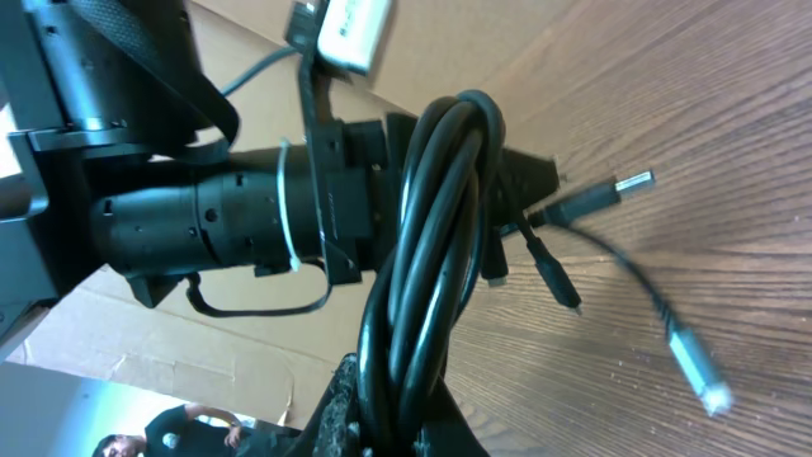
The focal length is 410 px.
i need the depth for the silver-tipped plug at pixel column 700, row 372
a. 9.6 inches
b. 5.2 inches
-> a
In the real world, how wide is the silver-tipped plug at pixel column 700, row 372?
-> 0.7 inches
